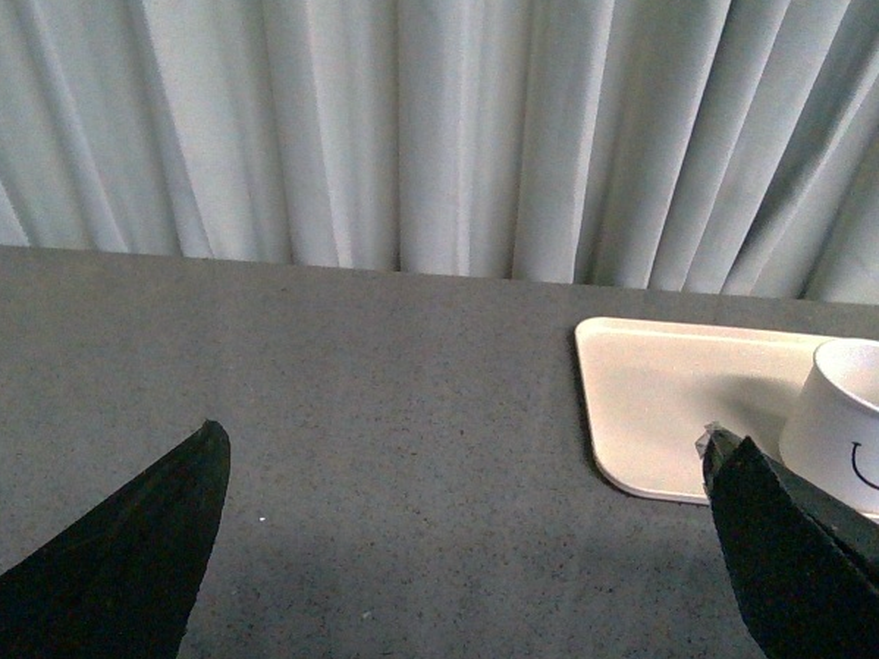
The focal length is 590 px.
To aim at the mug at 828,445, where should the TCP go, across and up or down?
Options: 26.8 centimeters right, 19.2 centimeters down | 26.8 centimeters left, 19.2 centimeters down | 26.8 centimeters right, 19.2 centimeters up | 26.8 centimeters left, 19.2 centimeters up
26.8 centimeters right, 19.2 centimeters down
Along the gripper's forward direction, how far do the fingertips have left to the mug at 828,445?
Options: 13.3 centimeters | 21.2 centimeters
21.2 centimeters
